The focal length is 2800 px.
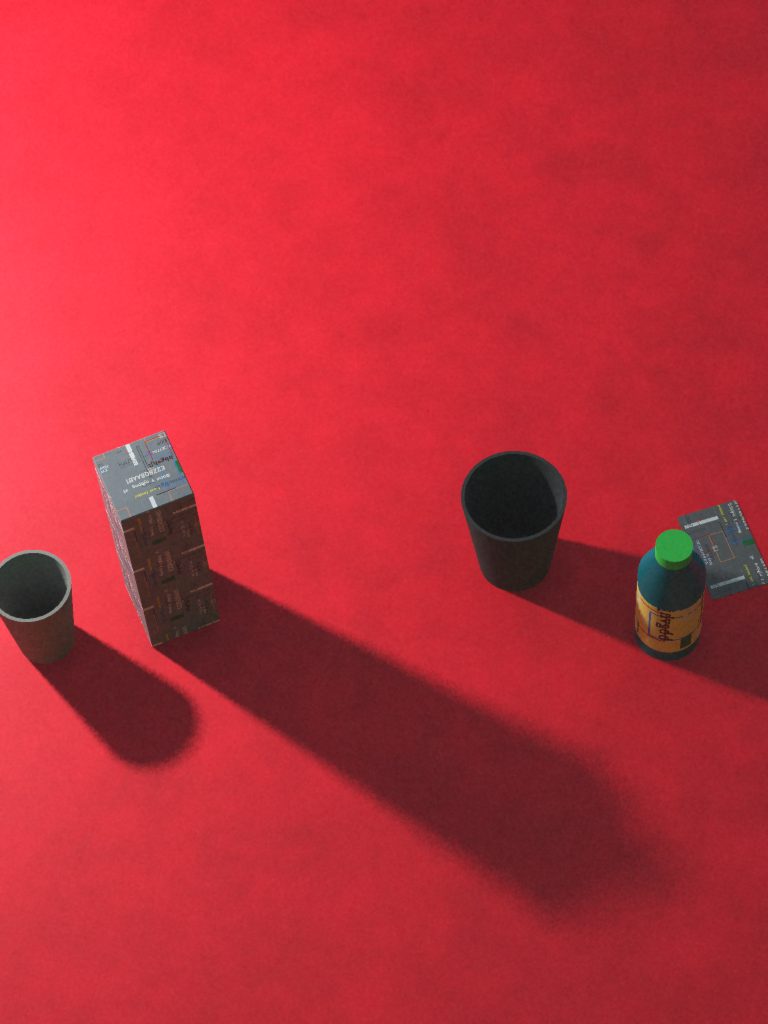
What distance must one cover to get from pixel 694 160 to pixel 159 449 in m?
0.665

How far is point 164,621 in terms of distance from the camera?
2.339 m

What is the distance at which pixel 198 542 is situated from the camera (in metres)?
2.260

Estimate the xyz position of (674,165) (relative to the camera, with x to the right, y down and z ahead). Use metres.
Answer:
(0.270, -0.322, 2.602)

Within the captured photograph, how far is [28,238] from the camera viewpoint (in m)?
2.595

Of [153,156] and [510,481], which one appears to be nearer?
[510,481]

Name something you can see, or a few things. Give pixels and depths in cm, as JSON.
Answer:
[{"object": "box", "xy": [157, 537], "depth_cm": 222.9}, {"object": "bottle", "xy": [670, 597], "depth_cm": 224.8}]

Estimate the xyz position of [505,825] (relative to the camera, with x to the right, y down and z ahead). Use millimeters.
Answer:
(98, 254, 2266)

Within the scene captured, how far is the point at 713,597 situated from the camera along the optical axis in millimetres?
2364

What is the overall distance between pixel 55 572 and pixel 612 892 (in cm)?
52.9

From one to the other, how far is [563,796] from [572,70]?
0.760m

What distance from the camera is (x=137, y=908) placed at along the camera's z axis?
224.4cm

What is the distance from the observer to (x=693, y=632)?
2.309 m

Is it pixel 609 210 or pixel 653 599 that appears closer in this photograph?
pixel 653 599

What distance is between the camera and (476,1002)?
2189 mm

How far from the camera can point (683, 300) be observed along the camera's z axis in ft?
8.278

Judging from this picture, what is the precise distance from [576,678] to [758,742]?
6.28 inches

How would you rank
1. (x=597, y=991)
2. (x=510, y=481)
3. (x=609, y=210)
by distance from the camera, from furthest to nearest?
(x=609, y=210), (x=510, y=481), (x=597, y=991)
